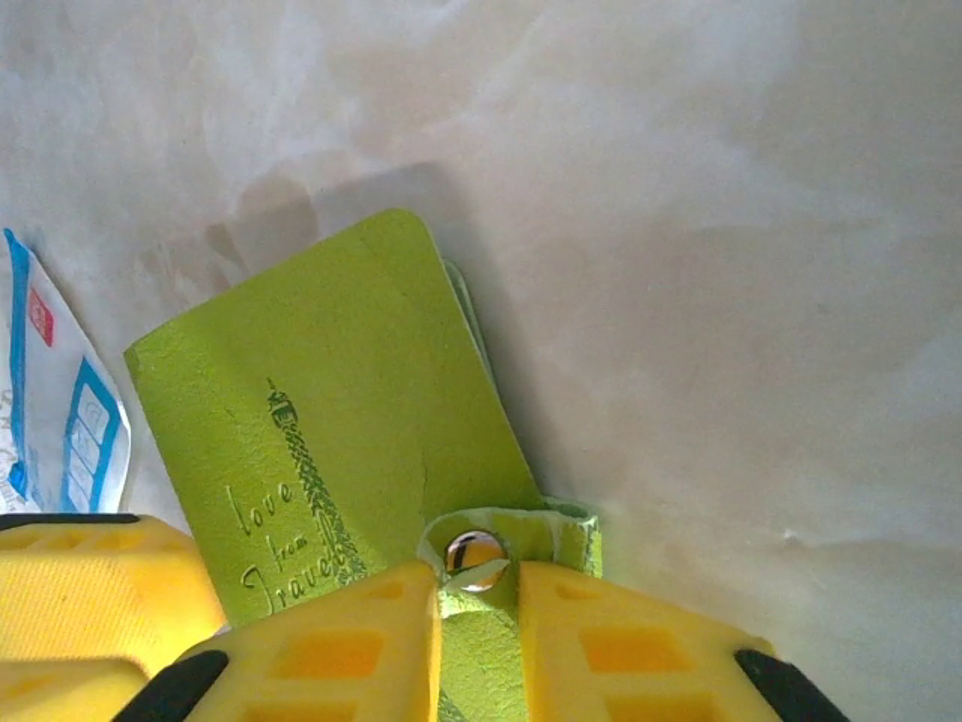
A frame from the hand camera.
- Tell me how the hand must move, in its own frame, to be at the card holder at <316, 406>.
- The move is 2.7 centimetres to the left, 2.6 centimetres up and 1.4 centimetres forward.
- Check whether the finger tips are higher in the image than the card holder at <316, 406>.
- No.
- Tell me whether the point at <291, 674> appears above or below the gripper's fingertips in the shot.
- The point at <291, 674> appears below the gripper's fingertips in the shot.
